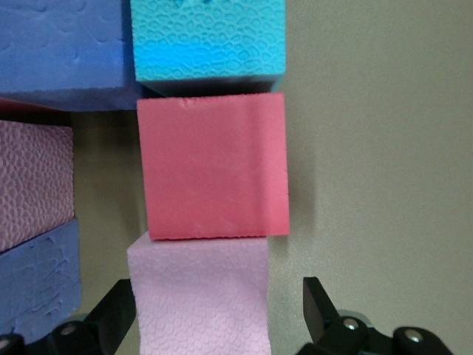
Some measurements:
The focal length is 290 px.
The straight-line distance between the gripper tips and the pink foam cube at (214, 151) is 9 cm.
